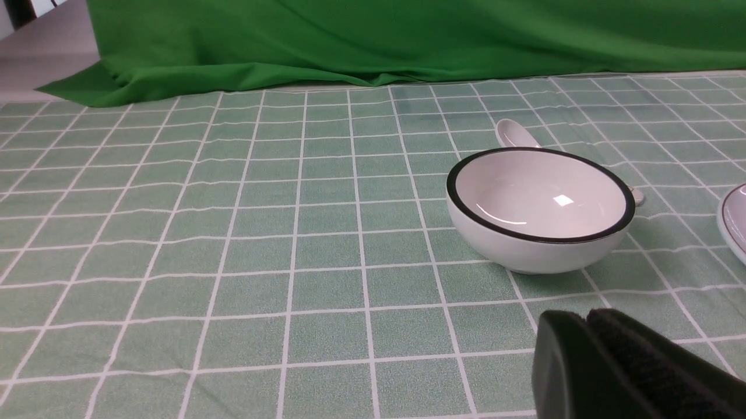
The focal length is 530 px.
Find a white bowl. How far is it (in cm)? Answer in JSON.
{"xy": [539, 206], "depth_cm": 36.3}
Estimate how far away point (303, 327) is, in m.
0.311
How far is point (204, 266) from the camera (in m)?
0.358
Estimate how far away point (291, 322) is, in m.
0.314
